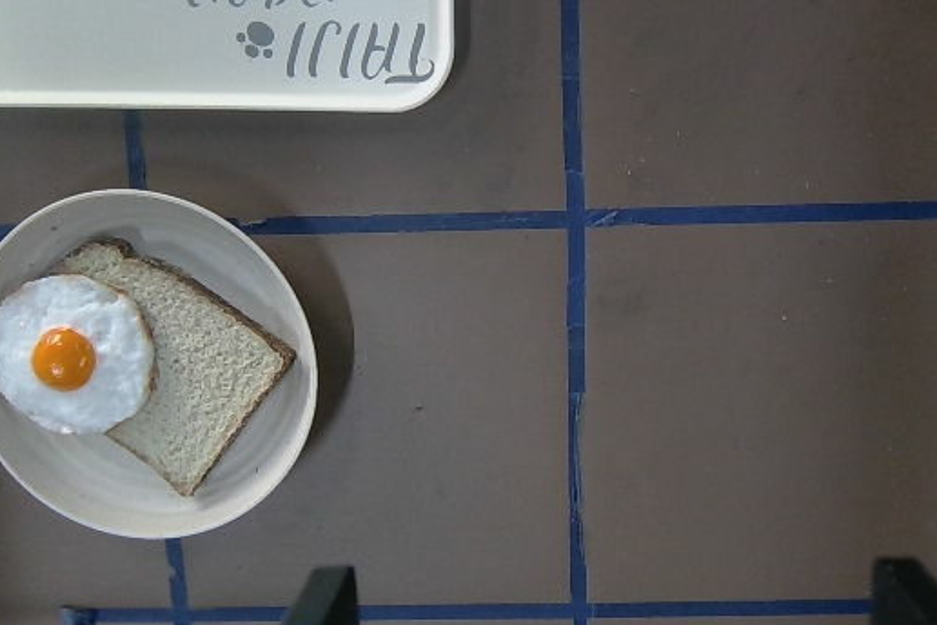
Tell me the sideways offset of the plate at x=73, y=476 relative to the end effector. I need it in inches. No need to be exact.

About 11 inches to the left.

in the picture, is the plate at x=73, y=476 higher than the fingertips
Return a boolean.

True.

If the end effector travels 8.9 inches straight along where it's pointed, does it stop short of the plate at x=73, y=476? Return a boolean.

true

